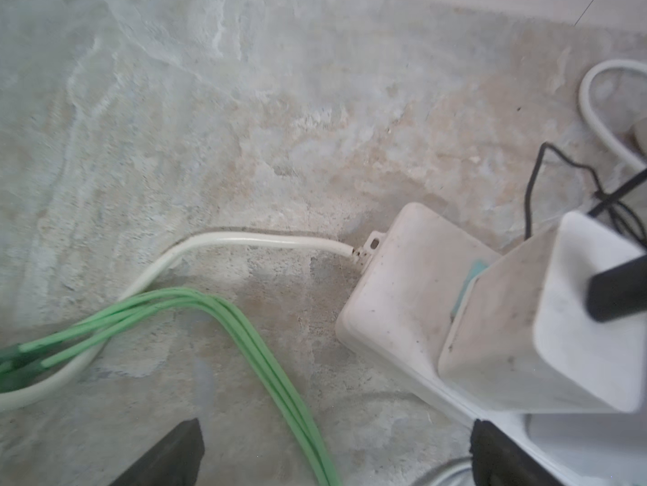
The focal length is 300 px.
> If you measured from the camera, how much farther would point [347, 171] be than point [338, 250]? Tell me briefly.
Looks like 1.1 in.
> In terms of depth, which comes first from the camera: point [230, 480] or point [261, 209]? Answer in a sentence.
Point [230, 480] is in front.
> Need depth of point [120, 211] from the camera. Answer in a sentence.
It's 7.0 in away.
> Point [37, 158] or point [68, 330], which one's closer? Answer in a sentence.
I'd say point [68, 330].
